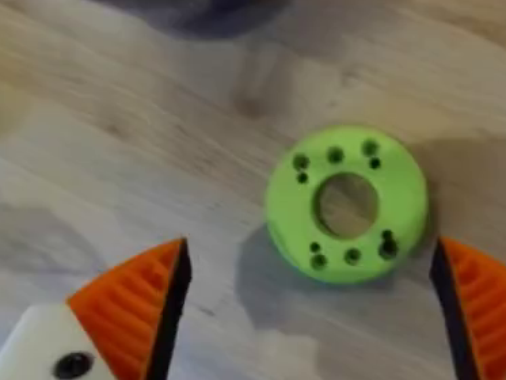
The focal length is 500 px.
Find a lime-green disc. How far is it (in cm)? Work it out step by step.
Position in the image: (350, 149)
Edge pixels: (266, 204), (427, 204)
Size in the image = 427 - 266 = 161 px
Real size ≈ 8.8 cm
Distance from the camera = focal length · real size / size in the image = 500 · 8.8 / 161 = 27.3 cm
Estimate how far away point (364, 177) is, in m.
0.27
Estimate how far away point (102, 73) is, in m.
0.31
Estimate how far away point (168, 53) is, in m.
0.30
